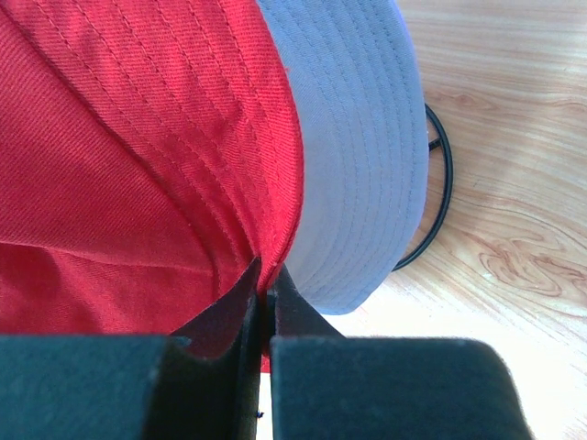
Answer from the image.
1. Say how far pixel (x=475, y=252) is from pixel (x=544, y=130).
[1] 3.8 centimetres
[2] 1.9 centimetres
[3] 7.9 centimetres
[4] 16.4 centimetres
3
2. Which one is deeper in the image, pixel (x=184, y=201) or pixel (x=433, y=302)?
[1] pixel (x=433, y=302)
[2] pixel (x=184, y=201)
1
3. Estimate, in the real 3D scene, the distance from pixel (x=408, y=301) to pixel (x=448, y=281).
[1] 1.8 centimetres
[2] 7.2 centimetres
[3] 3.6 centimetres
3
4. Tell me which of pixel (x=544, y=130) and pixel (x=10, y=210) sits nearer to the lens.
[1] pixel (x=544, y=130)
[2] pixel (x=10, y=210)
2
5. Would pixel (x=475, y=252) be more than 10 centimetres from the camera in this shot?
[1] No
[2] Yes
2
